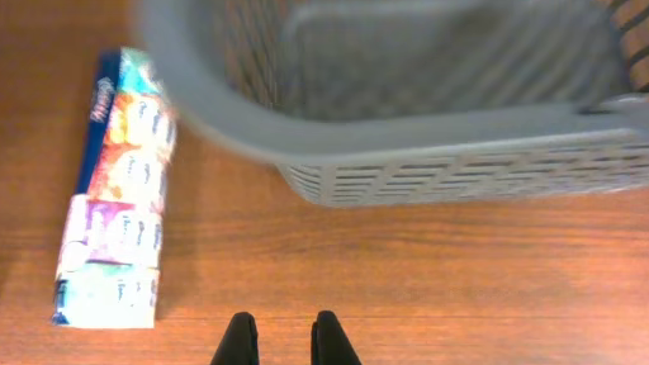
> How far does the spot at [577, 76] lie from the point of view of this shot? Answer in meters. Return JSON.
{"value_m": 0.440}
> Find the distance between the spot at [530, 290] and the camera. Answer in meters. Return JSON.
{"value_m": 0.402}
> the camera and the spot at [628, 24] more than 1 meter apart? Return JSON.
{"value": false}
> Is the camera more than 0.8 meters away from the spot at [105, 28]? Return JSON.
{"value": false}
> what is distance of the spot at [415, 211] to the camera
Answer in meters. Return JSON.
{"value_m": 0.420}
